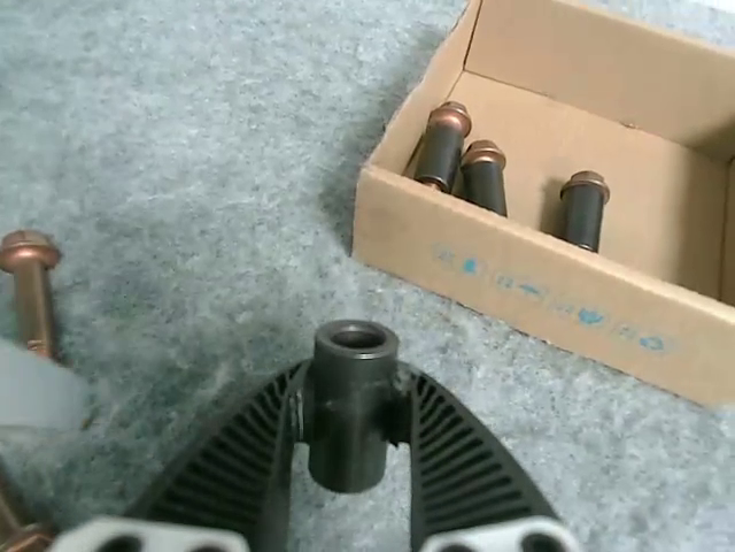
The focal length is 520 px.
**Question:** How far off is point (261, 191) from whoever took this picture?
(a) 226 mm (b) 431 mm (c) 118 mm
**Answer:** (a) 226 mm

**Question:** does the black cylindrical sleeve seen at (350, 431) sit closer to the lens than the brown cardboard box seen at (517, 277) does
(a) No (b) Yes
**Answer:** (b) Yes

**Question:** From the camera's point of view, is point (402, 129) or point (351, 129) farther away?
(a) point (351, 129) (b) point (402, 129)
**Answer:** (a) point (351, 129)

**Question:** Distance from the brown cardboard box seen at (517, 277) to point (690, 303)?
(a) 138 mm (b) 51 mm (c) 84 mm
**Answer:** (b) 51 mm

